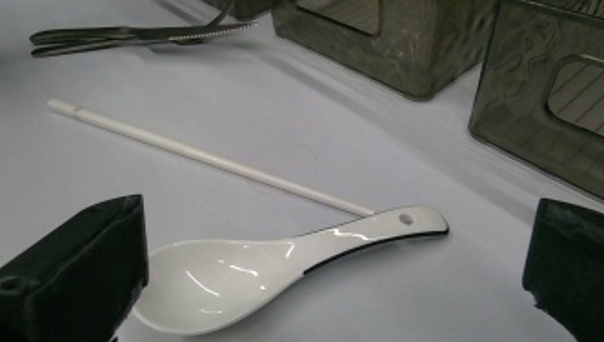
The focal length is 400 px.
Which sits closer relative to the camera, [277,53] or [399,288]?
[399,288]

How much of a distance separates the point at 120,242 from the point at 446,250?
0.442 feet

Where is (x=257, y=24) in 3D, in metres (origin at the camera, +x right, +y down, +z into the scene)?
(-0.038, -0.125, 0.340)

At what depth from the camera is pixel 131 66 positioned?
12.39 inches

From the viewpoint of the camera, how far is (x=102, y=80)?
30.3cm

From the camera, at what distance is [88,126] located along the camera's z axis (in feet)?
0.867

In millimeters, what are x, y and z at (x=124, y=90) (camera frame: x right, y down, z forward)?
(-131, -60, 290)

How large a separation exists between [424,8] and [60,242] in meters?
0.196

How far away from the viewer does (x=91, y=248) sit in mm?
67

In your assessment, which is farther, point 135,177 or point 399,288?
point 135,177

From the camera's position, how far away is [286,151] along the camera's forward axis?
223mm

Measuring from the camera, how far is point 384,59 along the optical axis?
0.791ft

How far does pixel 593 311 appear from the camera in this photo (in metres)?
0.068

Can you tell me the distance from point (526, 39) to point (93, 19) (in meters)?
0.387

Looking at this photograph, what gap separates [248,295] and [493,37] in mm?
154

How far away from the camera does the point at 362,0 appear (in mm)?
338

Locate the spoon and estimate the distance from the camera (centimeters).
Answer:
[273, 264], 16.2 centimeters

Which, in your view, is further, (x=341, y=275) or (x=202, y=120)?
(x=202, y=120)
